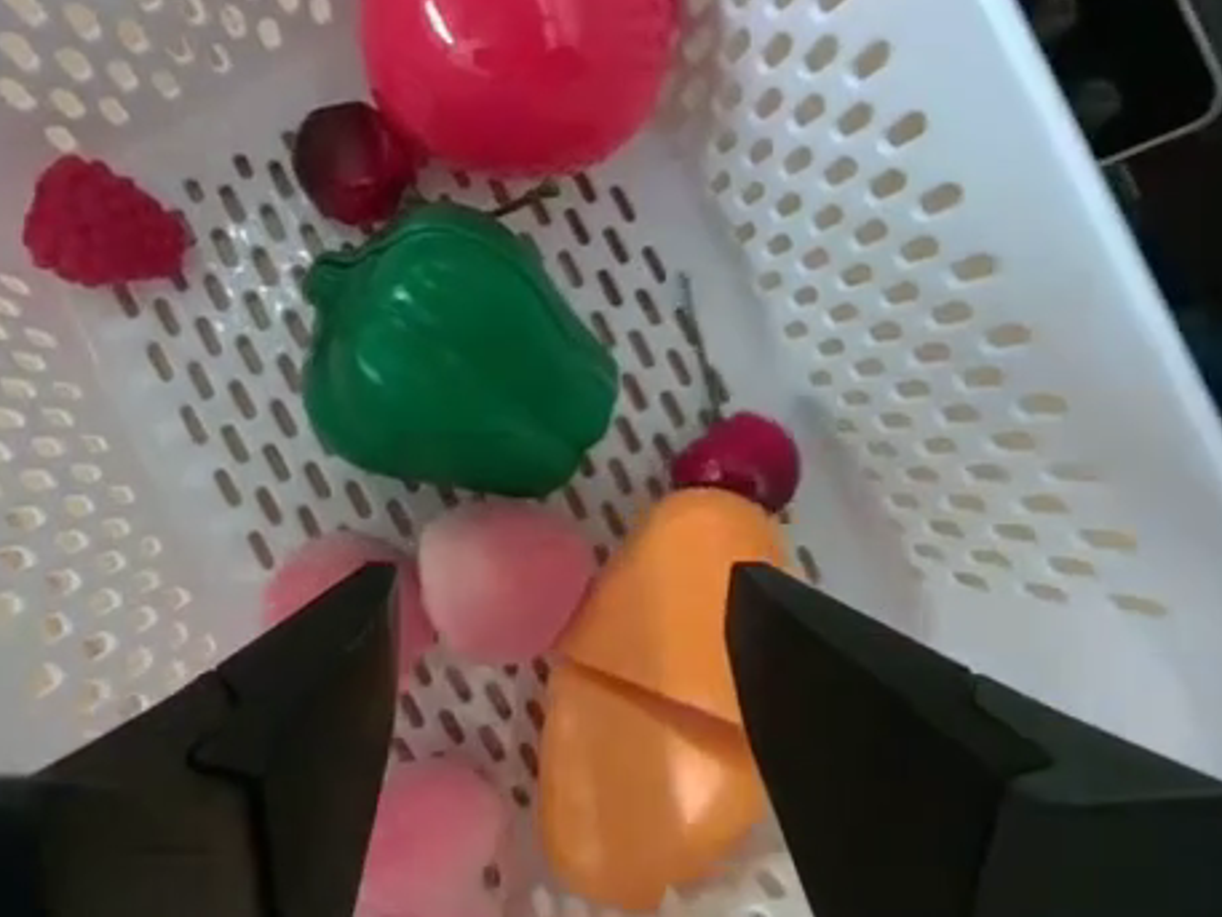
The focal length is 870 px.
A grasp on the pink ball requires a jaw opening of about 3.1cm.
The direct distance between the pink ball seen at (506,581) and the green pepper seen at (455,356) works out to 4.1cm.
